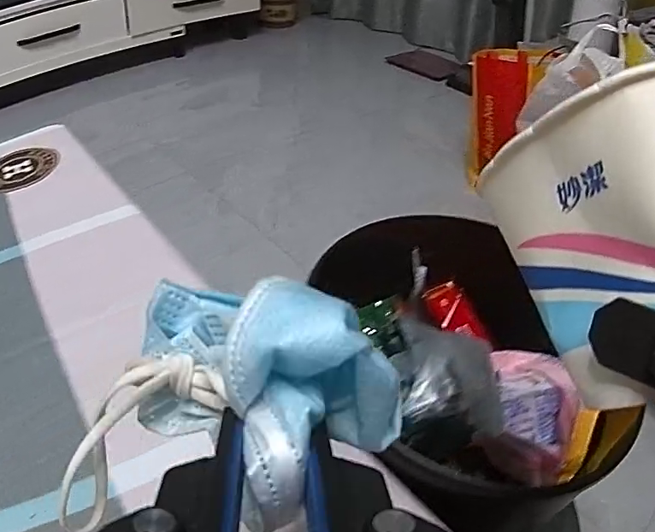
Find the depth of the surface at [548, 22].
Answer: Around 1.703 m.
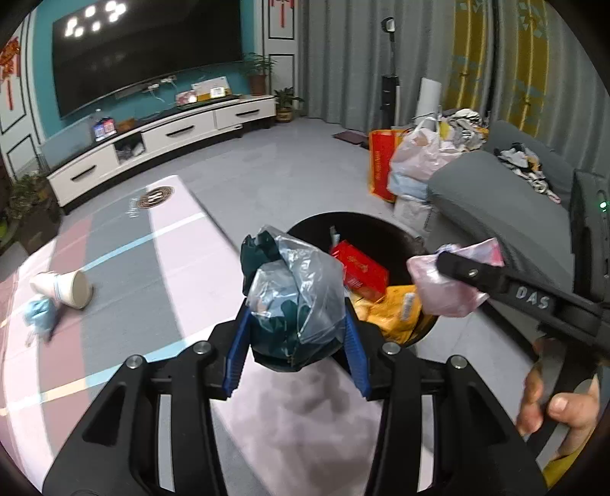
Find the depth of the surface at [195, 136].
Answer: Around 1.607 m.
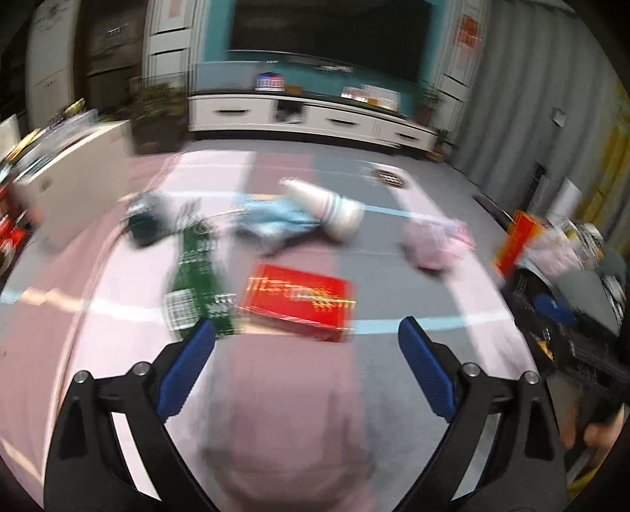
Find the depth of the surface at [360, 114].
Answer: Around 1.638 m.
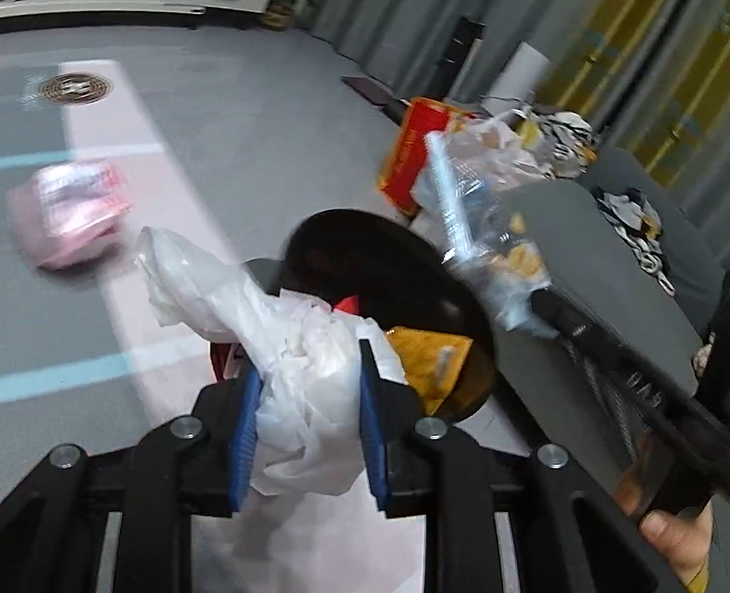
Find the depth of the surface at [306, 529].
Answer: Around 0.205 m.
